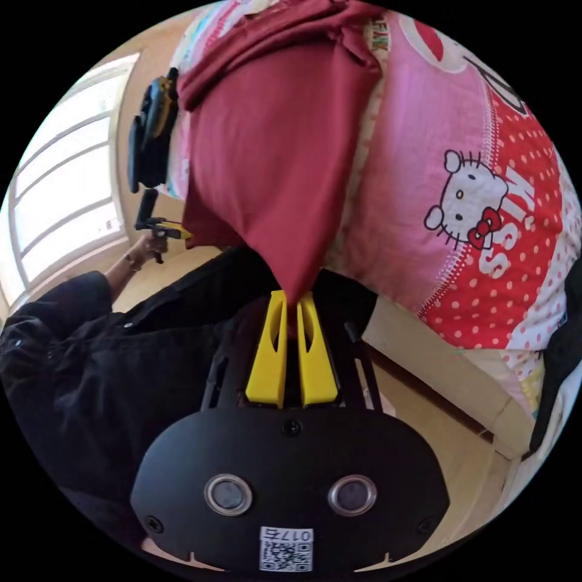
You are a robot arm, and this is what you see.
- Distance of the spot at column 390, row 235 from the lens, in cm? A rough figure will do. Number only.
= 15
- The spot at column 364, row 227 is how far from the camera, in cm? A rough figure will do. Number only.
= 17
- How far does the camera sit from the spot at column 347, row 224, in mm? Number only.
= 181
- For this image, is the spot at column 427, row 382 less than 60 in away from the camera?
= yes
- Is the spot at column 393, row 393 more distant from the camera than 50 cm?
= yes
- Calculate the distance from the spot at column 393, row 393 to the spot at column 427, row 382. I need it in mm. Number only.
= 305
